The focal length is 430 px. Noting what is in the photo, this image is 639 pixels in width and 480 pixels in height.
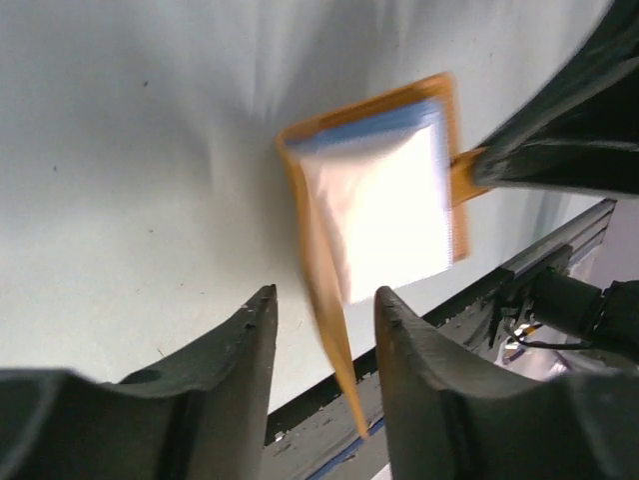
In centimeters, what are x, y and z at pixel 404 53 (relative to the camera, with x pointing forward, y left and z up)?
(21.2, -4.2, 9.2)

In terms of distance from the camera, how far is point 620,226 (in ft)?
2.254

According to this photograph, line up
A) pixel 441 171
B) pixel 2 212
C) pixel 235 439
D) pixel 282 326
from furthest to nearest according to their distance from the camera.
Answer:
pixel 282 326
pixel 441 171
pixel 2 212
pixel 235 439

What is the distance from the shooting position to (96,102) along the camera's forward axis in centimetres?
12.6

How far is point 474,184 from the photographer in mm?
202

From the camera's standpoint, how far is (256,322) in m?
0.106

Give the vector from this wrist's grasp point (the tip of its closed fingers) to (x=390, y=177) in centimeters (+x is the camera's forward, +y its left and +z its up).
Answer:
(2.5, -2.7, 4.5)

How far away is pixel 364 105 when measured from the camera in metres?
0.169

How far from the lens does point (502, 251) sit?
0.404 m

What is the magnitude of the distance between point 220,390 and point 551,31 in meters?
0.364

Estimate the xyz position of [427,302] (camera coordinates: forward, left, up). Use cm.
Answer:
(32.7, -8.3, -4.8)

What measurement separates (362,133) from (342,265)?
56 millimetres

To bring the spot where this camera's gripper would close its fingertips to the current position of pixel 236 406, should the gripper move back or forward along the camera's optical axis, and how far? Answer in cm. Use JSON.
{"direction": "back", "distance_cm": 7.0}

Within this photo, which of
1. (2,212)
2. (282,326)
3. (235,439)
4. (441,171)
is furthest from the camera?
(282,326)

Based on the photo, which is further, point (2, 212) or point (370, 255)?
point (370, 255)

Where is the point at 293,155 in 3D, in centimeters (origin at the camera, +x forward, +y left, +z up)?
(16.9, 1.0, 3.3)

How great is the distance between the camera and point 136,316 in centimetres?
15.9

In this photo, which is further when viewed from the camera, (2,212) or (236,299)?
(236,299)

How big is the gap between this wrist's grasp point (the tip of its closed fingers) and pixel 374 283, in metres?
0.050

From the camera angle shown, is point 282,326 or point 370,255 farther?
point 282,326

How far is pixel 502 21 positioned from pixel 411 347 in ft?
0.843

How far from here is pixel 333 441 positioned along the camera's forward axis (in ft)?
0.959

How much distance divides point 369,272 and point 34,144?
0.428ft

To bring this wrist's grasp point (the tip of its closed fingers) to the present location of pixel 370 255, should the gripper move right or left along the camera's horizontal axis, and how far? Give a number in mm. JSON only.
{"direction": "right", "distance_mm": 20}

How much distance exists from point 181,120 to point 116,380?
99 mm

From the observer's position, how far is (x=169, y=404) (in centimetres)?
4.8

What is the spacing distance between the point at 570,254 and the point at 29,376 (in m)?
0.627
